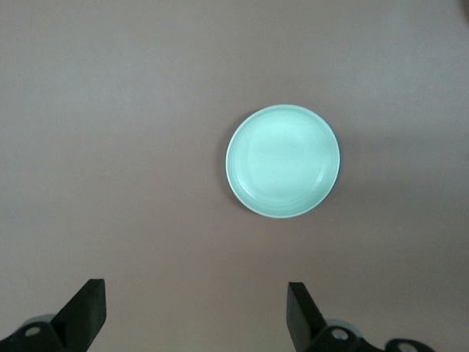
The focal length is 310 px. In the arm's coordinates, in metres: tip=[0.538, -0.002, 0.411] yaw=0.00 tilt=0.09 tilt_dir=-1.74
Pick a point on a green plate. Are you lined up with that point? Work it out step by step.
Green plate: at (282, 160)
Spot straight below the gripper: (214, 174)
Gap right in the image ~ 0.125 m
Gap up in the image ~ 0.024 m
Image right, in the arm's axes = (cos(yaw), sin(yaw)) = (cos(0.00), sin(0.00)) = (1.000, 0.000)
Image up, in the arm's axes = (-sin(yaw), cos(yaw)) = (0.000, 1.000)
Move = gap right * image right + gap up * image up = 0.125 * (1.000, 0.000) + 0.024 * (0.000, 1.000) = (0.125, 0.024) m
Goal = tip + move = (0.538, -0.002) + (0.125, 0.024) = (0.663, 0.022) m
Distance to move = sqrt(0.125**2 + 0.024**2) = 0.127 m
Lined up (within 0.02 m)? 0.127 >= 0.02, so no
